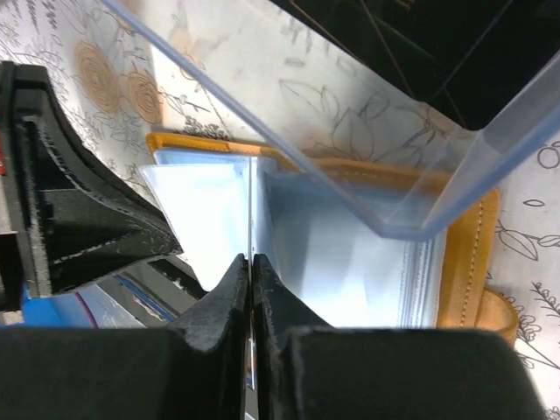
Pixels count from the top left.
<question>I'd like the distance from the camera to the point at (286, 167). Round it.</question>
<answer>Roughly 15 centimetres from the viewpoint.</answer>
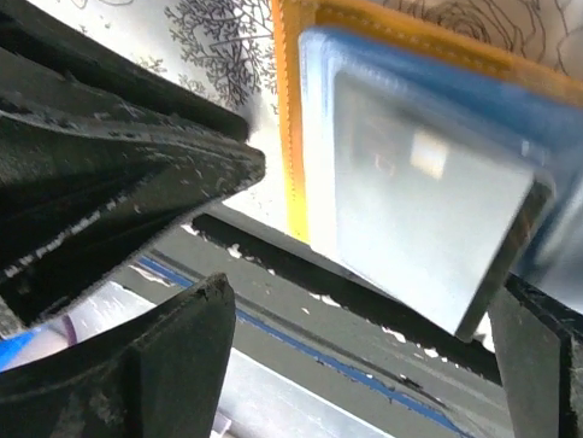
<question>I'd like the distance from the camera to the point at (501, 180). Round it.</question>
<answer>Roughly 11 centimetres from the viewpoint.</answer>
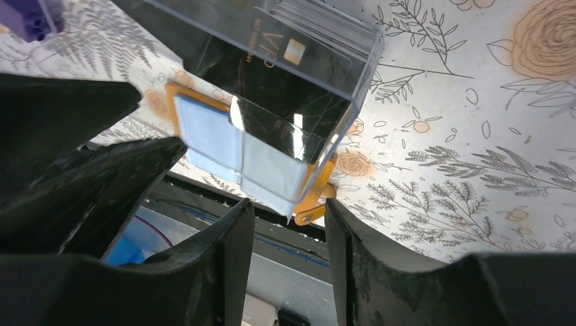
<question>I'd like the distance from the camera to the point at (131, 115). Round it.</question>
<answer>Roughly 32 centimetres from the viewpoint.</answer>
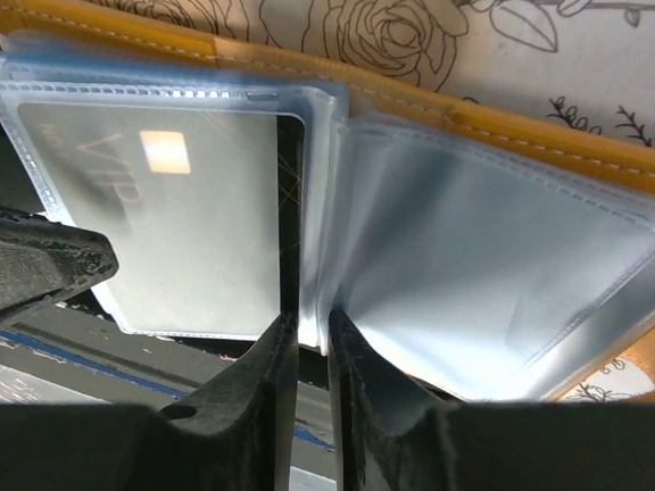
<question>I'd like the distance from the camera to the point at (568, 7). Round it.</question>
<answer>Roughly 7 centimetres from the viewpoint.</answer>
